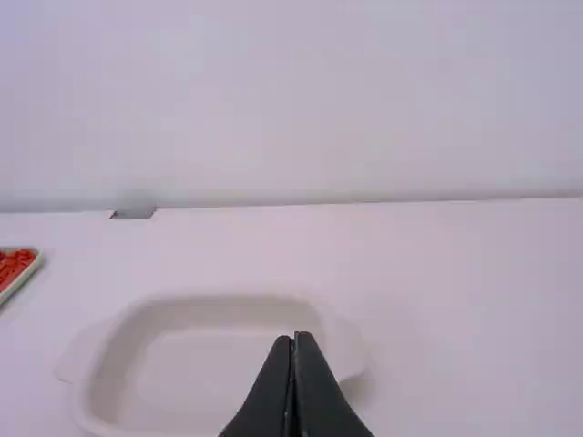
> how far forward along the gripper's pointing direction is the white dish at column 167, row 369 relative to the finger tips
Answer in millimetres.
Roughly 156 mm ahead of the tips.
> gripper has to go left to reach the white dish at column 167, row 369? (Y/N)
Y
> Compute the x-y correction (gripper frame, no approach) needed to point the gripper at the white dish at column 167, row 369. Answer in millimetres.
You'd move 113 mm left and 181 mm down.
